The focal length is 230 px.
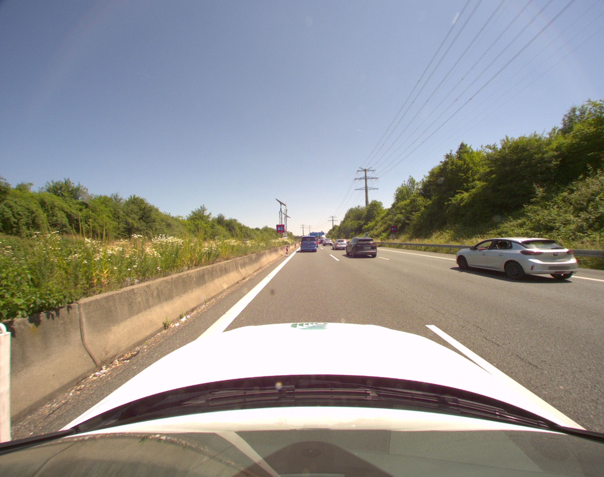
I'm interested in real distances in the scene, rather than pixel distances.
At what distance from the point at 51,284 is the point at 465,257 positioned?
12.7 meters

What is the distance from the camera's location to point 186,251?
235 inches

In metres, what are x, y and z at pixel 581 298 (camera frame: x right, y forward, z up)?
(6.46, 5.31, -1.42)

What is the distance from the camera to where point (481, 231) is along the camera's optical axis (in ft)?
73.9

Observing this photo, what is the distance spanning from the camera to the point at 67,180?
29.0 metres

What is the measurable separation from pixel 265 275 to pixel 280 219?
2328cm

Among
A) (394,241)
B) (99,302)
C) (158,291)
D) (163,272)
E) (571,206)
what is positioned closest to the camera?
(99,302)

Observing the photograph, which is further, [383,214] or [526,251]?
[383,214]

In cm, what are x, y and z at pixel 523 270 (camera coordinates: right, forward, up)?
(719, 747, -110)

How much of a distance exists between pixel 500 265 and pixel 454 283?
2651mm

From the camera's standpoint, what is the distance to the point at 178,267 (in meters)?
5.70

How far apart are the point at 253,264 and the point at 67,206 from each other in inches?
1217

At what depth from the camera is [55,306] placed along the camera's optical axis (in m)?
2.46

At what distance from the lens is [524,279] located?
291 inches

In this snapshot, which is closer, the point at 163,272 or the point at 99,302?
the point at 99,302

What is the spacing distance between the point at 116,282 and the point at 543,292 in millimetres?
9593

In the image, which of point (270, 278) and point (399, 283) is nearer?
point (399, 283)

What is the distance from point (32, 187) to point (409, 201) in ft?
185

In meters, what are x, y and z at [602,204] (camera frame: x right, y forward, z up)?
(17.56, 13.41, 1.91)

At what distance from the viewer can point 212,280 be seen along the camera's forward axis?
20.7 ft

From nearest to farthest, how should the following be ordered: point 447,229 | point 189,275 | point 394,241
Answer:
point 189,275 < point 447,229 < point 394,241

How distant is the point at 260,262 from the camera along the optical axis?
1254cm

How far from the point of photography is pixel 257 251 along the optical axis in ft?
40.4
